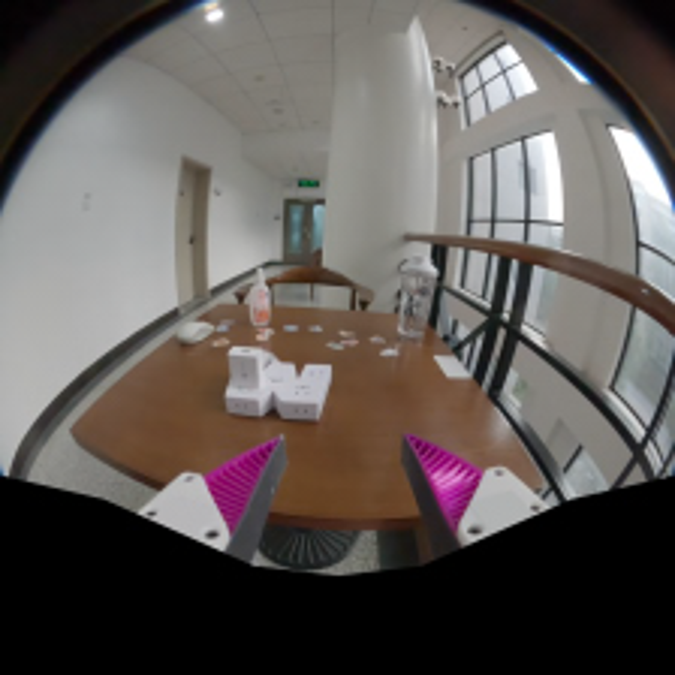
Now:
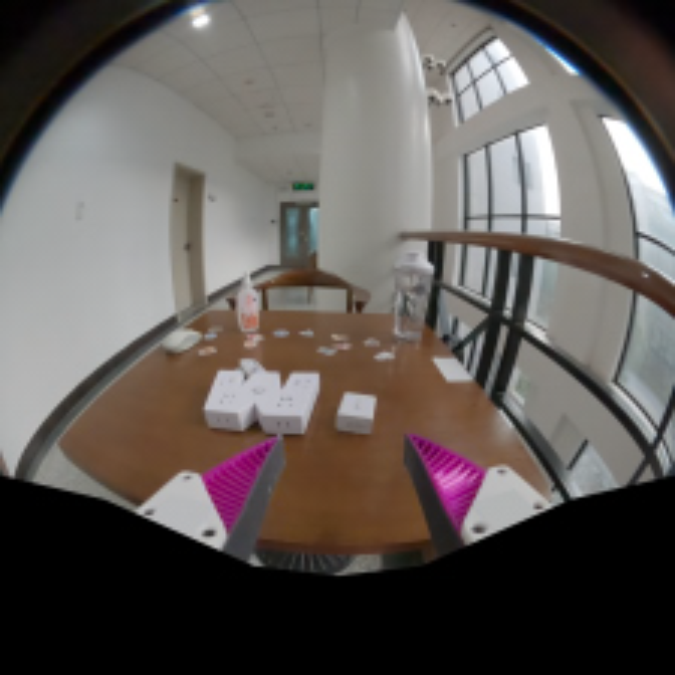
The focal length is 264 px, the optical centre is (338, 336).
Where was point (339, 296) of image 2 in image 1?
[342, 294]
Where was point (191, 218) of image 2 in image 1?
[196, 212]
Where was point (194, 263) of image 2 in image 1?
[197, 257]
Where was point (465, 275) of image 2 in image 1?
[466, 278]
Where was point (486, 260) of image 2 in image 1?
[487, 265]
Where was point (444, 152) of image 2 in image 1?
[450, 154]
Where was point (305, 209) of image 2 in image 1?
[310, 206]
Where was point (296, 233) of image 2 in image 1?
[300, 230]
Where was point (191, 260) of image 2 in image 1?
[194, 254]
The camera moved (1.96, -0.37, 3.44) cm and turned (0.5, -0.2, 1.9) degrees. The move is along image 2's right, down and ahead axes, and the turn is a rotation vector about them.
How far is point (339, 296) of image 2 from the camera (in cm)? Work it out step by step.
Same point in image 1: (342, 294)
Lens distortion: small
Corrected for the turn = (342, 294) rotated by (-0.5, 0.2, -1.9) degrees = (342, 296)
Disparity in x = 342 - 339 = 3 px, too small to triangulate
Depth ≈ 180.9 cm
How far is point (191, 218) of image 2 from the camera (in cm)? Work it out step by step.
Same point in image 1: (196, 212)
Lens distortion: too large to triangulate
Depth ≈ 307.2 cm
